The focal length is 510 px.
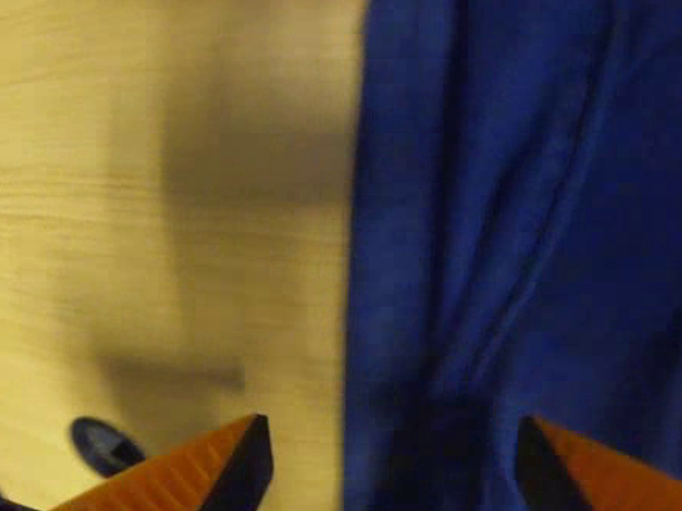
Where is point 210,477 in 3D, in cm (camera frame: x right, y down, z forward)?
(-3.6, 6.7, 11.8)

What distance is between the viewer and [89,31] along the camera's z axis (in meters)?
0.181

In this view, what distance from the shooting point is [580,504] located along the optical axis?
0.093 metres

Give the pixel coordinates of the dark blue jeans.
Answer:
(580,129)

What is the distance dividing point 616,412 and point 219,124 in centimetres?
20.8

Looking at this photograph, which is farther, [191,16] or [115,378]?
[115,378]

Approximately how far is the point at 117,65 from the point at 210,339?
14.2cm

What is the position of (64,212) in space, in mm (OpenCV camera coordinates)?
(-134, -21, 212)

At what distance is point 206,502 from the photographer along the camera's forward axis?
10.5 cm

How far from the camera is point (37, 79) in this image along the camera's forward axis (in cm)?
19.4

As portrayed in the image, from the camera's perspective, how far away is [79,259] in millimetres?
218

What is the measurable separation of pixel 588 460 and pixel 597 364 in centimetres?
6.7

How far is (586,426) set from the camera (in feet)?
0.583

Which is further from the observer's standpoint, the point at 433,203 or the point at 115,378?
the point at 115,378

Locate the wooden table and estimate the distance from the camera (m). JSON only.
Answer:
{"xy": [101, 129], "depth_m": 0.194}

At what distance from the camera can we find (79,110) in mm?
194

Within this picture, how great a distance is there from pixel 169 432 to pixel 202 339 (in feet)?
0.249

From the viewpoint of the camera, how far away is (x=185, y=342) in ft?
0.711

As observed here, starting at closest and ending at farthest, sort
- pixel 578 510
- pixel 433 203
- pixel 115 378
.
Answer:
pixel 578 510 < pixel 433 203 < pixel 115 378
